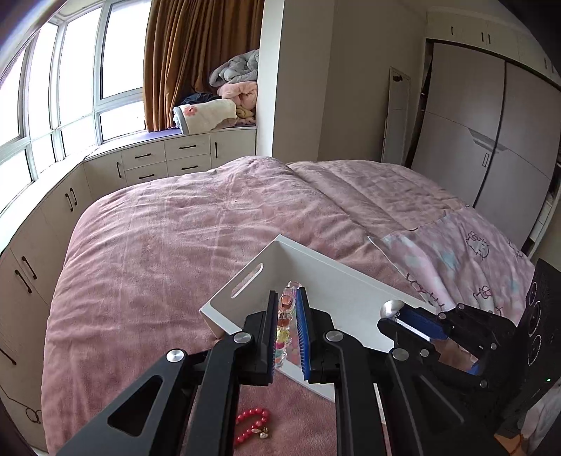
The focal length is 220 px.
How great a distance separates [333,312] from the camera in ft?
1.21

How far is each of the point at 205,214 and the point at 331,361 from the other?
1.847 ft

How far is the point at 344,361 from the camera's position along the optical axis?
2.53 inches

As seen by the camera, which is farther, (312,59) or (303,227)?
(312,59)

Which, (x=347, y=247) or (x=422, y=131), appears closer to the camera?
(x=347, y=247)

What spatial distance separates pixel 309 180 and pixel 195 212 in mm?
452

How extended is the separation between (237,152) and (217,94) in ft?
1.91

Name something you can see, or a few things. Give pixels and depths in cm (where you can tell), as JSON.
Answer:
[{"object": "pink blanket", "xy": [158, 253], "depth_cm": 43.7}, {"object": "red bead bracelet", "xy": [251, 424]}, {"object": "wardrobe", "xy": [491, 140]}, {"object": "tray", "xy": [245, 281]}, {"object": "Hello Kitty sheet", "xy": [466, 260], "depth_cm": 52.4}, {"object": "colourful bead bracelet", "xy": [285, 323]}]

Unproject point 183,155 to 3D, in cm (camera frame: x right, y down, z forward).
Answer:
(-74.9, -65.8, 141.7)

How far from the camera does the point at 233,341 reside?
0.08m

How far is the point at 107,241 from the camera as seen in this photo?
1.431ft

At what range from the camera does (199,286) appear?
15.26 inches

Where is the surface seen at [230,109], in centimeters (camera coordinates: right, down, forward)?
(-39.4, -99.5, 136.1)

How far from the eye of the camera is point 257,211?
0.57m

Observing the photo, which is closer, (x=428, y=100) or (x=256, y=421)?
(x=256, y=421)

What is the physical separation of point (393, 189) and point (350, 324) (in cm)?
75.7

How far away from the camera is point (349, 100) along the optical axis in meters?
1.44

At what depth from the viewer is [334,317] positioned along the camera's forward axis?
36.1 centimetres
